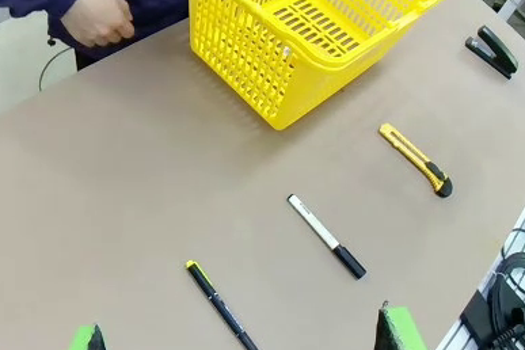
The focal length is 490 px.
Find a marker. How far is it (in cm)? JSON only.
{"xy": [341, 253], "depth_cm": 58.7}
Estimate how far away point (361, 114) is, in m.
0.714
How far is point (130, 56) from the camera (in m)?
0.685
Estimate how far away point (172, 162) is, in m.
0.614
